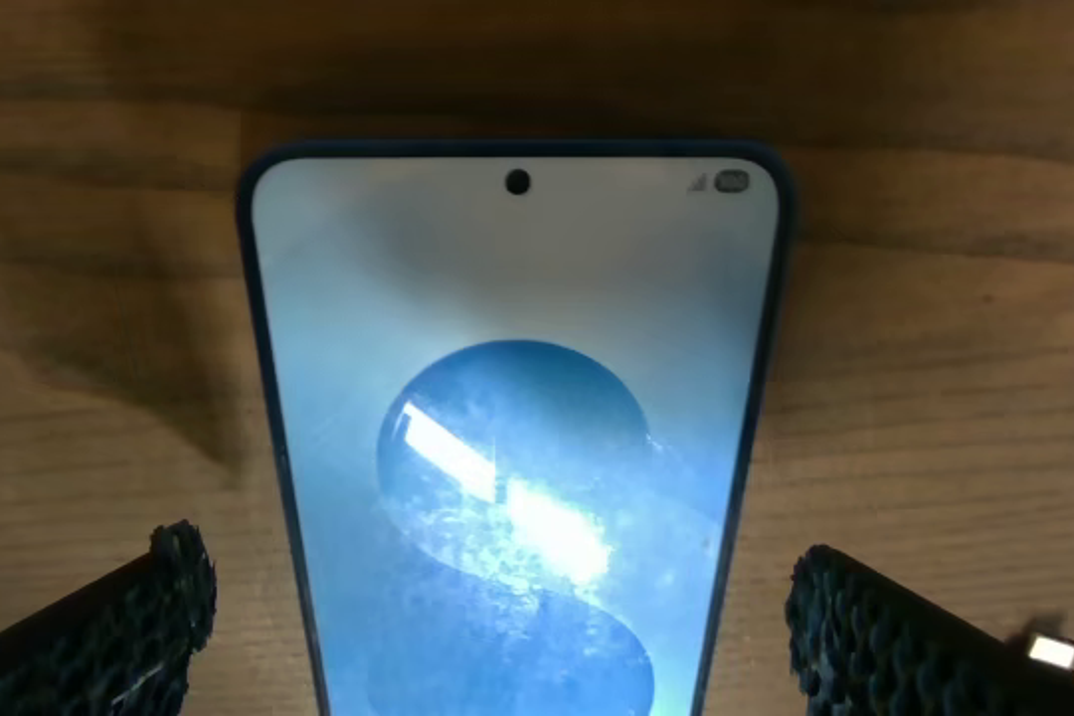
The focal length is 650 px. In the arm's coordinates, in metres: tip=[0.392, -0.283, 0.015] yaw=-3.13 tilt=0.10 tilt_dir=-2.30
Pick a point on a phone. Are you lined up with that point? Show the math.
Phone: pixel (516, 398)
Where the gripper would land: (489, 537)
Error right in the picture ≈ 0.003 m
Error up in the picture ≈ 0.025 m
Picture right, in the arm's axes = (cos(yaw), sin(yaw)) = (cos(-3.13), sin(-3.13)) = (-1.000, -0.012)
Picture up, in the arm's axes = (-sin(yaw), cos(yaw)) = (0.012, -1.000)
Move = error right · picture right + error up · picture up = 0.003 · (-1.000, -0.012) + 0.025 · (0.012, -1.000) = (-0.003, -0.025) m
Goal = tip + move = (0.392, -0.283) + (-0.003, -0.025) = (0.389, -0.308) m
Length of the move = √((-0.003)² + (-0.025)²) = 0.025 m
Lined up (within 0.02 m)? 0.025 ≥ 0.02, so no
